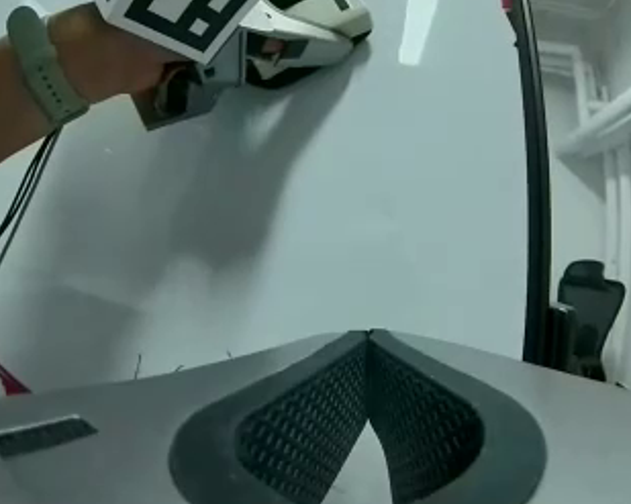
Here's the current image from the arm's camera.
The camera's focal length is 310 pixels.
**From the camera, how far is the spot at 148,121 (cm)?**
About 21.9 cm from the camera.

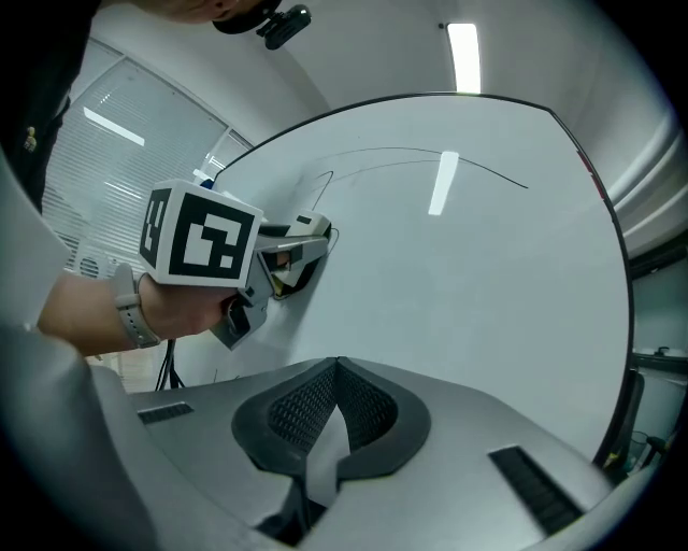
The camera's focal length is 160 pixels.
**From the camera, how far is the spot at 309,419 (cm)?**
About 7.1 cm from the camera.

